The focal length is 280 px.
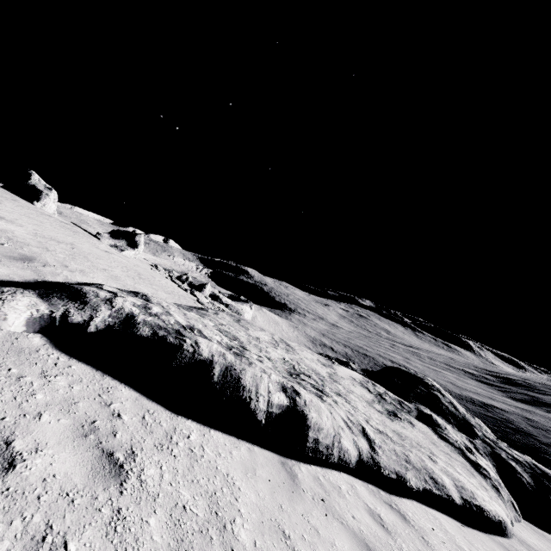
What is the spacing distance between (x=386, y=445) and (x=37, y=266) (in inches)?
426

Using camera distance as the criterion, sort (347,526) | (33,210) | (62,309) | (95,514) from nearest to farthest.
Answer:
(95,514)
(347,526)
(62,309)
(33,210)

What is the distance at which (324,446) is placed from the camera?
595cm

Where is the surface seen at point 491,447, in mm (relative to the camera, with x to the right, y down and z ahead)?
(10586, 8431, 13523)

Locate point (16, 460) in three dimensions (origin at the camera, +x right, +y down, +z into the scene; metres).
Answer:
(-2.46, 1.75, 2.62)

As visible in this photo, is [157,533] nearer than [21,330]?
Yes

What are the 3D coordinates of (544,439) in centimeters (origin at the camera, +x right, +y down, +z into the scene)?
(7574, 4617, 7756)

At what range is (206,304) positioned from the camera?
21.1 meters

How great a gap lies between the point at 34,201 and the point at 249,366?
21178 mm

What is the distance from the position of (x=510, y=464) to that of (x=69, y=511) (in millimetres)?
17656

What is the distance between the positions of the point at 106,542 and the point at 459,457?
13.1 m

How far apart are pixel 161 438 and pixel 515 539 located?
35.5 feet

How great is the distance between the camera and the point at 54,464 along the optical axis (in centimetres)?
278

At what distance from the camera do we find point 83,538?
2338mm

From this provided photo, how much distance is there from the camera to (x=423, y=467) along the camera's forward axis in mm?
7879

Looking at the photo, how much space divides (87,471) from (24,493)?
0.56m

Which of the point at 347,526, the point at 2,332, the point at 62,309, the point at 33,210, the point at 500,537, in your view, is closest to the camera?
the point at 2,332

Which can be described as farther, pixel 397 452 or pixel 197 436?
pixel 397 452

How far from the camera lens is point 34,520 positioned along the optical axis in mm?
2270

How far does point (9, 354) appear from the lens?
3826 millimetres

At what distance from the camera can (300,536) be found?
3672 mm

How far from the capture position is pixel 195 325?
25.0 ft

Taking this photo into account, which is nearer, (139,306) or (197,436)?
(197,436)
